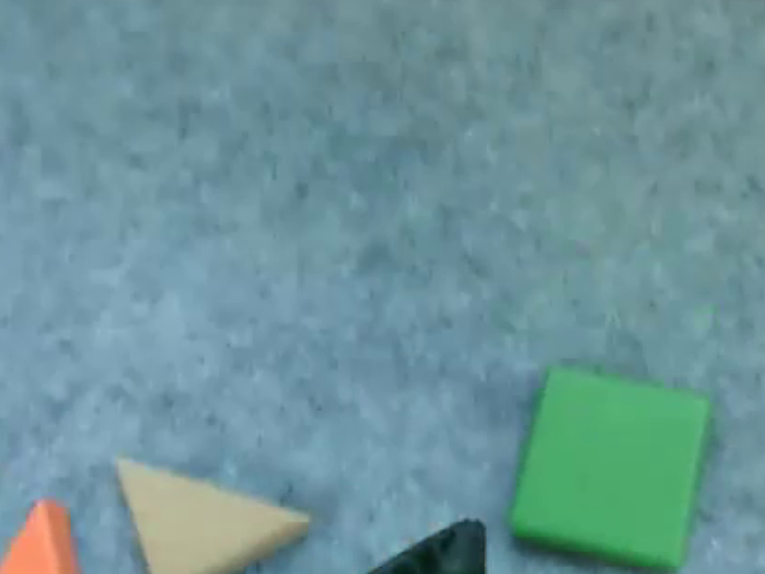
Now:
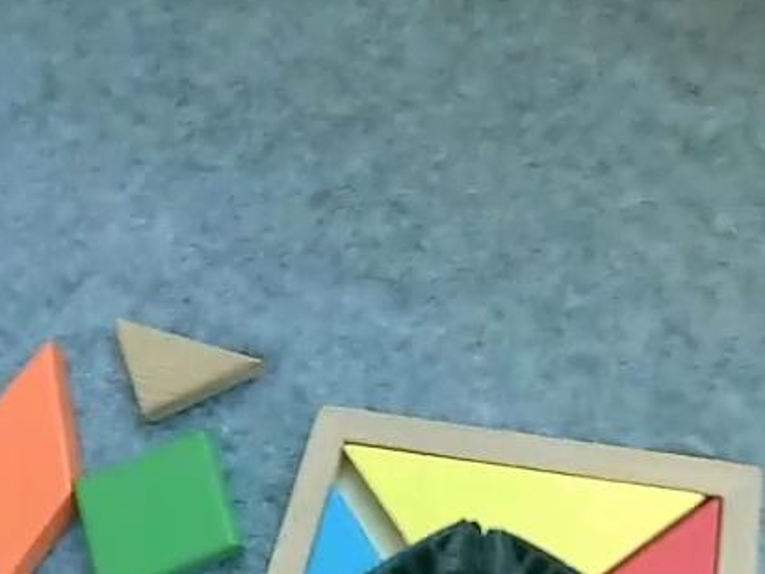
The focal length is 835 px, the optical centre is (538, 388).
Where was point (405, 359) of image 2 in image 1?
[504, 499]
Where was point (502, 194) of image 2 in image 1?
[618, 239]
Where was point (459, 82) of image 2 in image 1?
[547, 76]
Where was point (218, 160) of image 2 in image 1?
[236, 215]
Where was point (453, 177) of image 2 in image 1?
[549, 218]
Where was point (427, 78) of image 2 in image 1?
[504, 74]
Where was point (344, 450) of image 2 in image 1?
out of view
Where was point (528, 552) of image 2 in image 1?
on the gripper
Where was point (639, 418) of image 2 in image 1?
out of view
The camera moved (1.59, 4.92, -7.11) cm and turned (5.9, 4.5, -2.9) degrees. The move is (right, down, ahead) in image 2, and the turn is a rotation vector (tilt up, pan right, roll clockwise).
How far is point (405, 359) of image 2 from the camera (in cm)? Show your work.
Same point in image 1: (504, 499)
Lens distortion: small
Corrected for the turn = (504, 499) rotated by (-5.9, -4.5, 2.9) degrees = (429, 585)
Parallax in y = 585 − 359 = 226 px
Pixels from centre = 585 − 388 = 197 px
Depth = (focal length × move down − pixels from centre × move ahead) / parallax = (835 × 4.92 − 197 × (-7.11)) / 226 = (4108.2 − (-1400.67)) / 226 = 5508.87 / 226 = 24.4 cm
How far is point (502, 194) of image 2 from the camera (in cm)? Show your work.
Same point in image 1: (618, 239)
Lens distortion: small
Corrected for the turn = (618, 239) rotated by (-5.9, -4.5, 2.9) degrees = (557, 329)
Parallax in y = 329 − 194 = 135 px
Pixels from centre = 329 − 388 = -59 px
Depth = (focal length × move down − pixels from centre × move ahead) / parallax = (835 × 4.92 − (-59) × (-7.11)) / 135 = (4108.2 − 419.49) / 135 = 3688.71 / 135 = 27.3 cm
